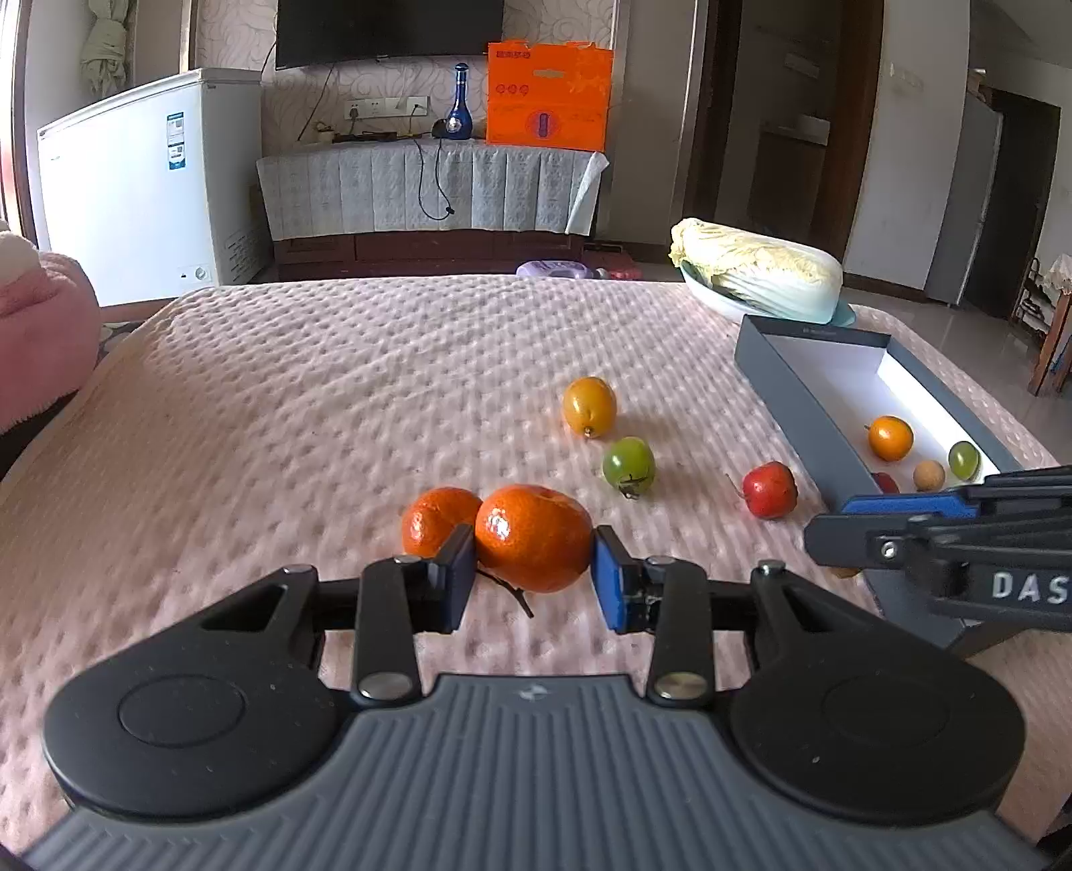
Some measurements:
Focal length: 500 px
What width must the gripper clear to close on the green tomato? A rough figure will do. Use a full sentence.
The breadth of the green tomato is about 1 in.
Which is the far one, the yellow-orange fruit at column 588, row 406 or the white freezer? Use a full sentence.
Between the yellow-orange fruit at column 588, row 406 and the white freezer, the one lying at greater depth is the white freezer.
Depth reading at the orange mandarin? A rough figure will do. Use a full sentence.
The camera depth at the orange mandarin is 5 in.
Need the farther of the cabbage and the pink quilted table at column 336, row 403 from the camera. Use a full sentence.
Comparing how far the cabbage and the pink quilted table are from the camera, the farther is the cabbage.
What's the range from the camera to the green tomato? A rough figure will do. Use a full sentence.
The green tomato is at a depth of 10 in.
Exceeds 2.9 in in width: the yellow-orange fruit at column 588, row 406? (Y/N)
N
